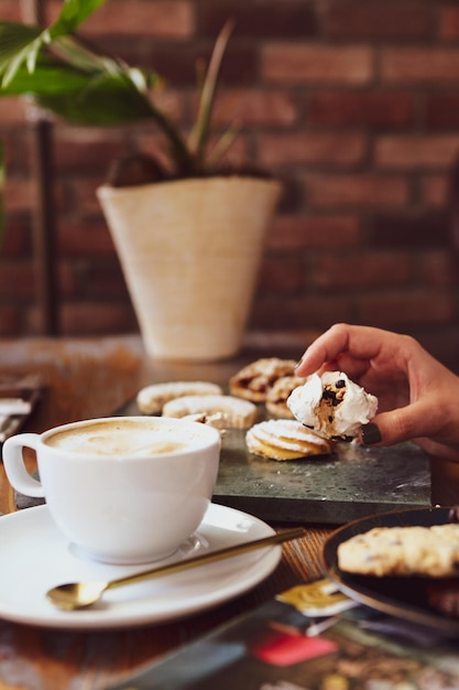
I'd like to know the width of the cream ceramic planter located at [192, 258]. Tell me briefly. Somewhere near 0.207 metres.
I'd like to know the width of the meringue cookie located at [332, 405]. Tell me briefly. Somewhere near 0.063 metres.
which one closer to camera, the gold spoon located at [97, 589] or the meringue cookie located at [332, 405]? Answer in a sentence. The nearer one is the gold spoon.
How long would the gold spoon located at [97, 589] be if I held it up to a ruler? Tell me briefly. Looks like 0.148 metres.
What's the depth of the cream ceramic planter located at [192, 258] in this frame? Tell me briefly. Roughly 1.428 metres.
